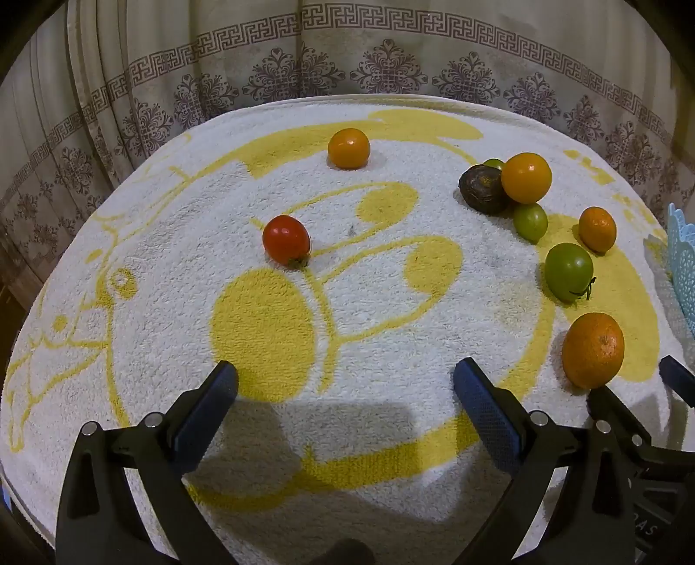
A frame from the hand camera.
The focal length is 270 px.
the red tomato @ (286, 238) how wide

2.4 cm

